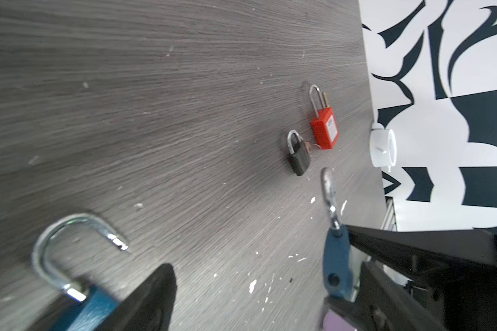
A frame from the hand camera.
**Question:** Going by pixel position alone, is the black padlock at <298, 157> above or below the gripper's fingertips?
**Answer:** above

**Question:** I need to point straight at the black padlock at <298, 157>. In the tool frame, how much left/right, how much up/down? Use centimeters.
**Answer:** 4.3 cm to the right; 3.9 cm down

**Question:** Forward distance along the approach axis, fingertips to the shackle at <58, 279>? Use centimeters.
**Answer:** 0.8 cm

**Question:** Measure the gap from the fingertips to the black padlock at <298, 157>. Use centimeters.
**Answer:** 18.1 cm

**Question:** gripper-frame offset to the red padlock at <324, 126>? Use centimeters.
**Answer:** 8.6 cm to the right; 2.3 cm down; 22.6 cm forward

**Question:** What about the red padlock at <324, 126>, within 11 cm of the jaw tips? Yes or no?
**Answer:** no

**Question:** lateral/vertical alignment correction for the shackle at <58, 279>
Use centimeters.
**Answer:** 9.6 cm to the left; 1.0 cm down

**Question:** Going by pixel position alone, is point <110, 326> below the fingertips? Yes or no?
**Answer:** yes

